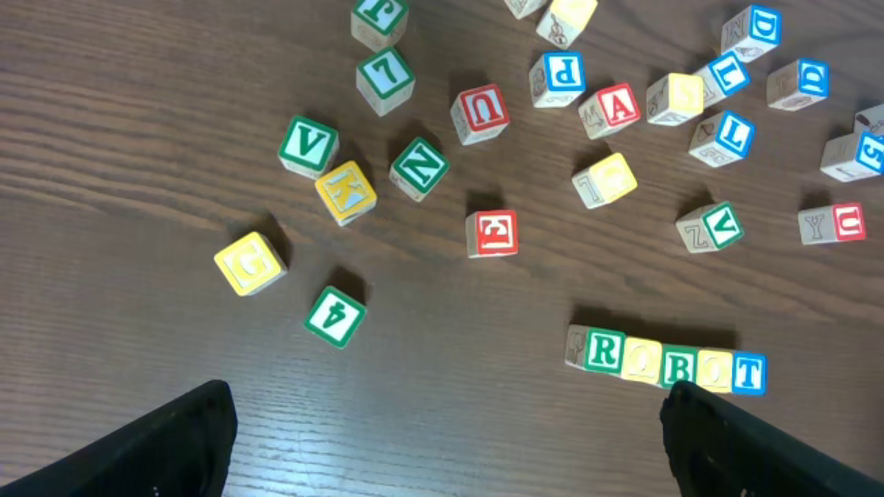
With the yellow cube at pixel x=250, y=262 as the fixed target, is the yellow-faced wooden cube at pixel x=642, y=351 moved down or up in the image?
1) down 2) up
2
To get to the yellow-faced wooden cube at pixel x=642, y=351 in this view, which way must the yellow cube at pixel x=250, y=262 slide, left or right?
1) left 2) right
2
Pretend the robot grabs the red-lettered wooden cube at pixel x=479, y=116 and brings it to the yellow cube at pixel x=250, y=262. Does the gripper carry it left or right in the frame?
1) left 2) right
1
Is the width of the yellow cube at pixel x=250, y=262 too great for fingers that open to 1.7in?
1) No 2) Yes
1
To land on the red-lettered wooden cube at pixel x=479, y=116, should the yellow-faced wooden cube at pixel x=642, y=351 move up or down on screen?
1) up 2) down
1
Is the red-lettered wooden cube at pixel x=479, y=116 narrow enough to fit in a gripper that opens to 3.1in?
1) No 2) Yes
2
